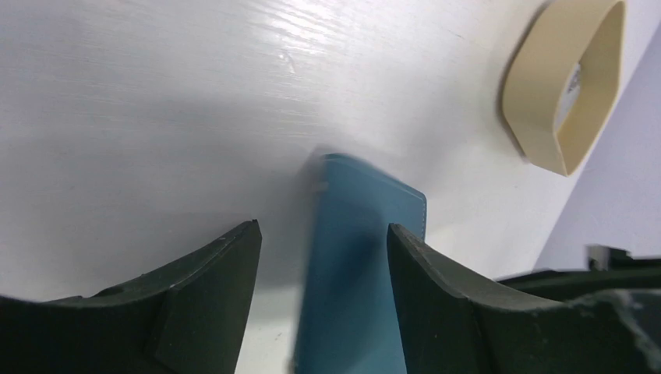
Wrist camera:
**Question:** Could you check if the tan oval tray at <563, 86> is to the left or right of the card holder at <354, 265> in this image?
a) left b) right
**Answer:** b

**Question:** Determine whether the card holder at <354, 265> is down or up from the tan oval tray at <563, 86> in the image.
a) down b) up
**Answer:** a

